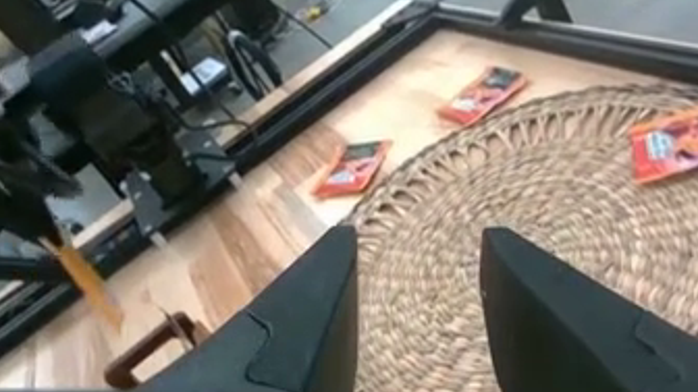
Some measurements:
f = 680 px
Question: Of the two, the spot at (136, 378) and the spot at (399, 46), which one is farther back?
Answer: The spot at (399, 46)

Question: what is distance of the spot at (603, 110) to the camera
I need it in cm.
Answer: Approx. 52.2 cm

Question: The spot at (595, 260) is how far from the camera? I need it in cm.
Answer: Approx. 41.4 cm

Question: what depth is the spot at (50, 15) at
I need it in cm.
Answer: Approx. 60.5 cm

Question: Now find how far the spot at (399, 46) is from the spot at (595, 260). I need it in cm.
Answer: Approx. 47.4 cm

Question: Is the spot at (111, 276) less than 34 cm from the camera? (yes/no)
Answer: No

